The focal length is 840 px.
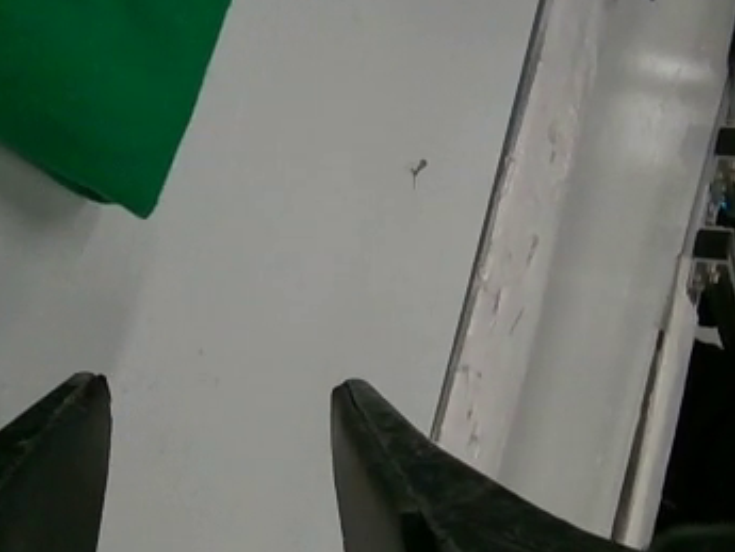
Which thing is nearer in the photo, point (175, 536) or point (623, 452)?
point (175, 536)

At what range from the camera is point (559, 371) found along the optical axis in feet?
1.709

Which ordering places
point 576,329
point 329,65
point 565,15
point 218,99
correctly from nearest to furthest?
point 218,99, point 329,65, point 565,15, point 576,329

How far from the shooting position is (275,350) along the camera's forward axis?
0.247 m

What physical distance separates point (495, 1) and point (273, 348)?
0.634 feet

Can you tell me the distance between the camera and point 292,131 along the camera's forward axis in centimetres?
24.1

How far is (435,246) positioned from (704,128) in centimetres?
58.3

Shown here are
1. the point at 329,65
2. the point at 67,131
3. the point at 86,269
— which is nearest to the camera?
the point at 67,131

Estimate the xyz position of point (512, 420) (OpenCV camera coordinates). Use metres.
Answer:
(0.073, 0.074, 0.439)

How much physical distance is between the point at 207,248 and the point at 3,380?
0.068m

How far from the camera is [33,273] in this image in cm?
16.4

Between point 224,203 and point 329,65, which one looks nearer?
point 224,203

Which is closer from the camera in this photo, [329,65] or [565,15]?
[329,65]

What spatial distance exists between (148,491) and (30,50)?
114 mm

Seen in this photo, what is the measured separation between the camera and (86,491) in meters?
0.122

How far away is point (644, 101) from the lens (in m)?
0.608

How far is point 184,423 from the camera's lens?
0.213 meters

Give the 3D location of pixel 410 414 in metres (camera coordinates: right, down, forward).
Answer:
(0.016, 0.055, 0.337)

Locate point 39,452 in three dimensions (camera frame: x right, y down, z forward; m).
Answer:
(-0.041, 0.022, 0.099)

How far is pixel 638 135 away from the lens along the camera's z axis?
0.612 metres

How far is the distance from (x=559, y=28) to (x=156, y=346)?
0.299 m

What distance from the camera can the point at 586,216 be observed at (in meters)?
0.525

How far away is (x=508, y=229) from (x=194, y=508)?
0.724 feet
